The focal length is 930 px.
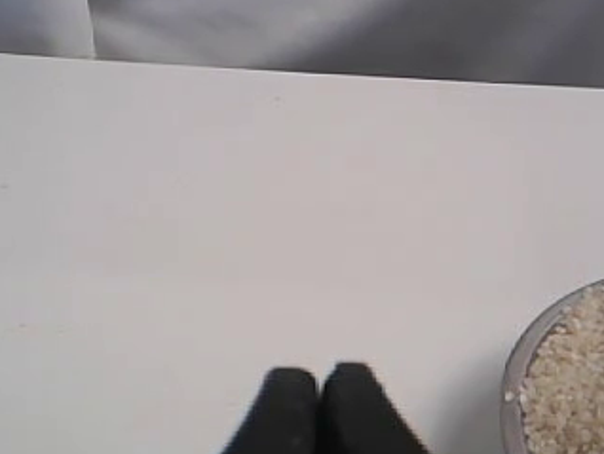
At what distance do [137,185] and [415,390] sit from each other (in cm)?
20.6

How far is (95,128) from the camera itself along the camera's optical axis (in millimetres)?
570

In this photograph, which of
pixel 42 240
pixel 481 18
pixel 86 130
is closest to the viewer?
pixel 42 240

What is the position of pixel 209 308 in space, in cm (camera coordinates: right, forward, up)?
(-4.3, 43.8, -3.8)

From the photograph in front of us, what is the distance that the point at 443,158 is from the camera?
1.840ft

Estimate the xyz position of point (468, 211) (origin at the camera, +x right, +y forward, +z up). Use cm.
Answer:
(9.2, 51.6, 0.8)

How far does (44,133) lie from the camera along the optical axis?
1.838 feet

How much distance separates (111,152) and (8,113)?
81 millimetres

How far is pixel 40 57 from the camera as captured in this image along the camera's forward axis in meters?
0.646

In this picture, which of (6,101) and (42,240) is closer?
(42,240)

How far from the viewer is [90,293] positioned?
1.452 feet

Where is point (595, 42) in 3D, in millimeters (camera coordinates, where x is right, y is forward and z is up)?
(280, 892, 176)

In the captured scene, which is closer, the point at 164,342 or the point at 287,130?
the point at 164,342

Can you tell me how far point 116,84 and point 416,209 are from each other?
228 millimetres

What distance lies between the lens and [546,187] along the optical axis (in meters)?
0.543

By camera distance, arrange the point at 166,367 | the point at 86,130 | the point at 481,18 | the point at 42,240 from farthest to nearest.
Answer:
the point at 481,18 → the point at 86,130 → the point at 42,240 → the point at 166,367

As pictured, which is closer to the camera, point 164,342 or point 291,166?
point 164,342

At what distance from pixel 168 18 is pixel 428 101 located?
284mm

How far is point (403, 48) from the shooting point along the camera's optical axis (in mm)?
873

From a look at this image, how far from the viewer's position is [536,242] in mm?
498

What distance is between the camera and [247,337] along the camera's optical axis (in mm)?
425

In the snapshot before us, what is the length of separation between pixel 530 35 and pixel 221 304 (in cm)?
55.4
